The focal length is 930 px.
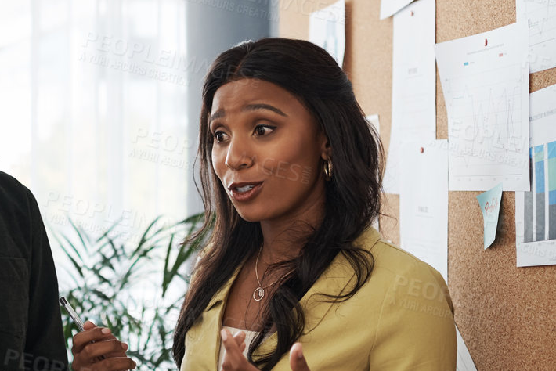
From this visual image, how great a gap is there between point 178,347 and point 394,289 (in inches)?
16.4

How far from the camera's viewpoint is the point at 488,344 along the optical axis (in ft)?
5.30

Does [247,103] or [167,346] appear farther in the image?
[167,346]

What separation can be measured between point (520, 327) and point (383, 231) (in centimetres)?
63

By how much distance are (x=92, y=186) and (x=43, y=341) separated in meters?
2.08

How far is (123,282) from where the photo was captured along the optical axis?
2.65m

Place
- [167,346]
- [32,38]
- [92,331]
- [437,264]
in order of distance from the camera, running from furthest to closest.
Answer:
[32,38], [167,346], [437,264], [92,331]

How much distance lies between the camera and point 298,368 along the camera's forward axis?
1.07m

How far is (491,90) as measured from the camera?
1594mm

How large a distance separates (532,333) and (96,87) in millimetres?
2490

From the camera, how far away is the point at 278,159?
4.44 feet

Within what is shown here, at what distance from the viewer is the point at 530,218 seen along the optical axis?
4.83 feet

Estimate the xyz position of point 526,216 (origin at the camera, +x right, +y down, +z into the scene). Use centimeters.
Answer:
(37, 5, 148)

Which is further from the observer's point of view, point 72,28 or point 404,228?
point 72,28

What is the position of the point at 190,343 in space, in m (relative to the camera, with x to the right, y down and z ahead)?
(-0.14, 0.24, 1.43)

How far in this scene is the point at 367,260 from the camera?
4.29 feet

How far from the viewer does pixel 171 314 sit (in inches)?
113

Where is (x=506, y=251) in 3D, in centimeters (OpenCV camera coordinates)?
(36, 11, 155)

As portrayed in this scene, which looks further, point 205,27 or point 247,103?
point 205,27

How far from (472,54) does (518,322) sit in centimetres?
46

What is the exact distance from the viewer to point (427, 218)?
187cm

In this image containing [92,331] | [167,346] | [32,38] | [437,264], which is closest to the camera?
[92,331]

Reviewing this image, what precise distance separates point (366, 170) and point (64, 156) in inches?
94.8
